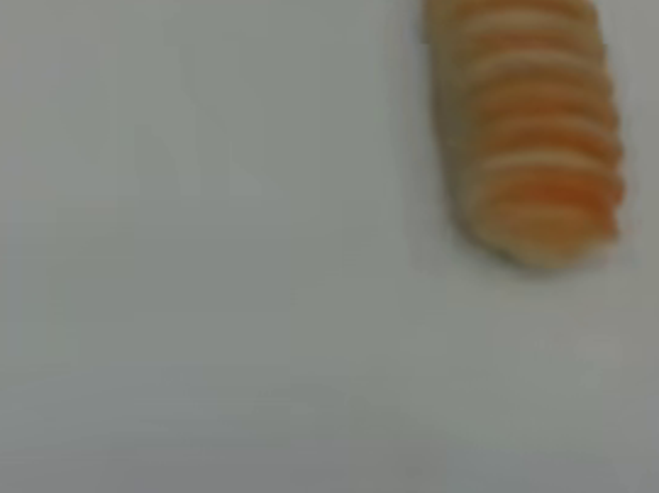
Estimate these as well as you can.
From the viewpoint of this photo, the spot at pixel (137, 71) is 58 centimetres away.
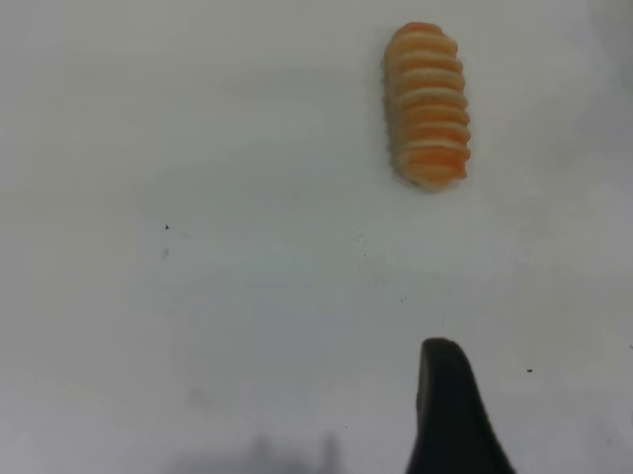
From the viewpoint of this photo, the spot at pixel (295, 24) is 54 centimetres away.
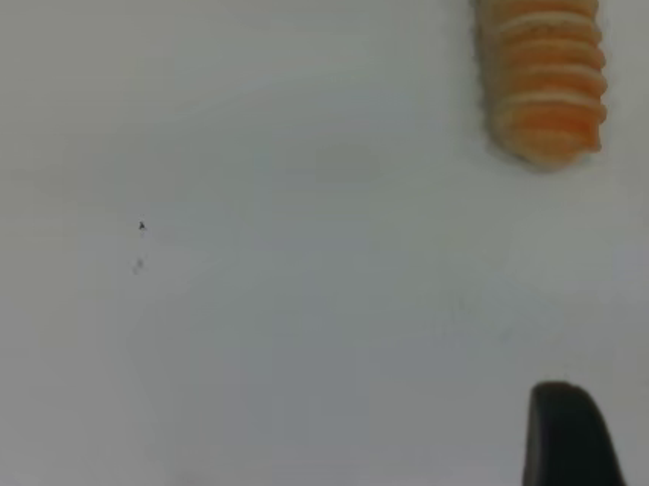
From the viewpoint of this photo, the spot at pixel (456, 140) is 50 centimetres away.
